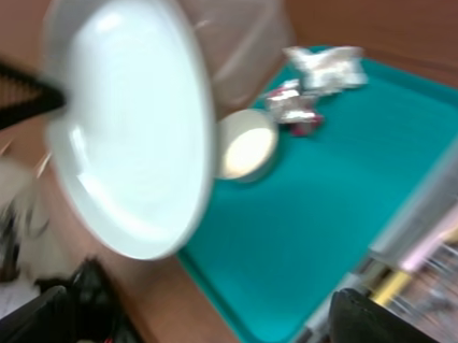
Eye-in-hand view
Along the approach axis only, how far from the fingertips to the teal tray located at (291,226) (metres)? Just the number.

0.344

How far is the teal tray displaced sideways from the gripper fingers (metres)? Just the number. Count right as positive.

0.124

